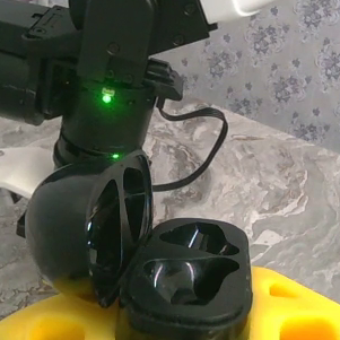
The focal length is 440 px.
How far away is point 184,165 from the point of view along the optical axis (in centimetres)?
54.7

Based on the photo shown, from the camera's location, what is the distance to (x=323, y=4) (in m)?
0.630

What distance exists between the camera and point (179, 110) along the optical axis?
2.133 ft

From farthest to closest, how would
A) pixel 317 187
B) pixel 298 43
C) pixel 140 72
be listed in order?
pixel 298 43, pixel 317 187, pixel 140 72

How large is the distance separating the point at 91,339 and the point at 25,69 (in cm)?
18.4

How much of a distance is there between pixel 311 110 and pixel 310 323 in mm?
679

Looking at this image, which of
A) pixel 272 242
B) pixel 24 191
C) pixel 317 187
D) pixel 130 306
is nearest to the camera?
pixel 130 306

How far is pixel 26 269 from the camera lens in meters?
0.386

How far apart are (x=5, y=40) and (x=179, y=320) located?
0.198m

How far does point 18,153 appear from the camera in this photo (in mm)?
300

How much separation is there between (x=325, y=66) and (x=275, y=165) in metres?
0.202

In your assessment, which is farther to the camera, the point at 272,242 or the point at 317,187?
the point at 317,187

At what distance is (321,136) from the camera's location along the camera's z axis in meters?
0.730

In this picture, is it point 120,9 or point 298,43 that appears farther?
point 298,43

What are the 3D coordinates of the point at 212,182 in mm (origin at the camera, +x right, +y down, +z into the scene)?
(51, 14, 533)

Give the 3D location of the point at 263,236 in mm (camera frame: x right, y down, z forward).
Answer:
(100, 70, 480)

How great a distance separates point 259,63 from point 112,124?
1.704 feet

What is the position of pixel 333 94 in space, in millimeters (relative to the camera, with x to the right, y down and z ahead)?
(258, -119, 689)

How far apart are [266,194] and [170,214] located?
0.431 ft

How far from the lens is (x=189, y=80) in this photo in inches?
30.51

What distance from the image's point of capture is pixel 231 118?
2.173 ft

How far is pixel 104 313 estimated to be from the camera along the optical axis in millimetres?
83

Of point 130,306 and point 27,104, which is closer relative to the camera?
point 130,306
